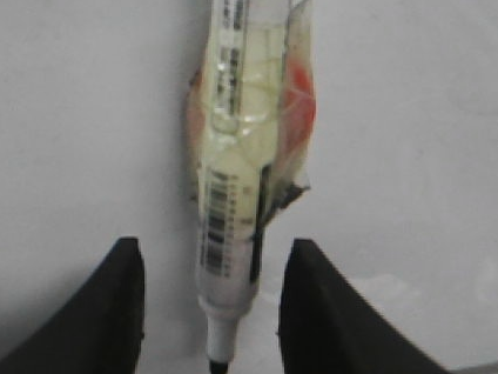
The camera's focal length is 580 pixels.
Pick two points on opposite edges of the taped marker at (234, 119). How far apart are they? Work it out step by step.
Real size ≈ 2.9 cm
Edge pixels: (186, 119), (314, 119)
Size in pixels = 314 - 186 = 128 px
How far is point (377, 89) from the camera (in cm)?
14.1
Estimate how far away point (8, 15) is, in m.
0.128
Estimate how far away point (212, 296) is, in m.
0.129
